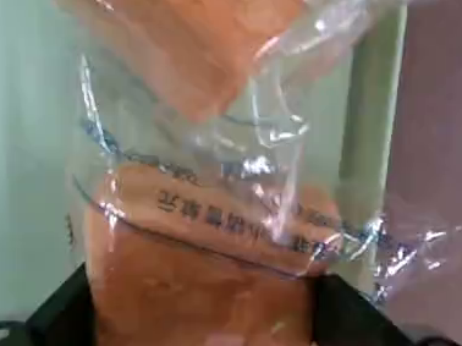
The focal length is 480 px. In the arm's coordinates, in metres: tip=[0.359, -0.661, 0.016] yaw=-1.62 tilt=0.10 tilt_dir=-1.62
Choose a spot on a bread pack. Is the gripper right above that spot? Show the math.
Bread pack: pixel (205, 312)
Spot straight below the gripper: (217, 275)
Offset right in the picture: about -0.004 m
Offset up in the picture: about 0.008 m (measured parallel to the ground, though from here the point appears below the landing spot)
Picture right, in the arm's axes = (cos(yaw), sin(yaw)) = (cos(-1.62), sin(-1.62)) = (-0.049, -0.999)
Picture up, in the arm's axes = (-sin(yaw), cos(yaw)) = (0.999, -0.049)
Move = offset right * picture right + offset up * picture up = -0.004 * (-0.049, -0.999) + 0.008 * (0.999, -0.049) = (0.008, 0.004) m
Target = tip + move = (0.359, -0.661) + (0.008, 0.004) = (0.367, -0.657) m
Length of the move = sqrt(0.008^2 + 0.004^2) = 0.009 m
Lined up (within 0.02 m)? 0.009 < 0.02, so yes
